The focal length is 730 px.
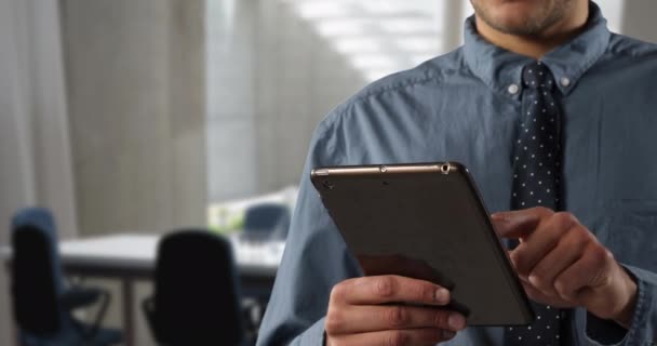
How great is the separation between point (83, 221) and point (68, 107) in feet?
2.51

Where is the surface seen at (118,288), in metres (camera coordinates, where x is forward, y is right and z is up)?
(4.95, -1.42, -0.78)

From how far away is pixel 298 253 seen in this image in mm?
962

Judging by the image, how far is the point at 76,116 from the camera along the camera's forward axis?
4793 mm

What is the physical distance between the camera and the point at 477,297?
72 cm

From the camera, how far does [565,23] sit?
949 millimetres

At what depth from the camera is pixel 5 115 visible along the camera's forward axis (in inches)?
173

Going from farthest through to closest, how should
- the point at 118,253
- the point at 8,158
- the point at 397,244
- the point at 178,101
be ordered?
the point at 178,101, the point at 8,158, the point at 118,253, the point at 397,244

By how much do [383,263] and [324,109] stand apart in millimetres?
6819

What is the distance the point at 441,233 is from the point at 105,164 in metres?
4.53

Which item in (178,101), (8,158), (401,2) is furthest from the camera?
(401,2)

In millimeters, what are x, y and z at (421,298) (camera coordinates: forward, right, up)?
(686, 87, -118)

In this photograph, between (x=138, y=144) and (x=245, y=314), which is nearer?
(x=245, y=314)

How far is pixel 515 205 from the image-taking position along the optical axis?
0.89 metres

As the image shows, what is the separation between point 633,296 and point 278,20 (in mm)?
6710

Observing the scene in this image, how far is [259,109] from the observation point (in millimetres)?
7047

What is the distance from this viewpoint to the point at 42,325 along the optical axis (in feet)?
10.4

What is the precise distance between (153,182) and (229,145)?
1.63m

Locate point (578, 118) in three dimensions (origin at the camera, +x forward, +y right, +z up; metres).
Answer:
(0.92, 0.32, 0.07)

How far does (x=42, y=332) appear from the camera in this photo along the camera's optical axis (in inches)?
125

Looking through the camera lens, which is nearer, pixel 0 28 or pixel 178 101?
pixel 0 28

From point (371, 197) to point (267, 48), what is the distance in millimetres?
6455
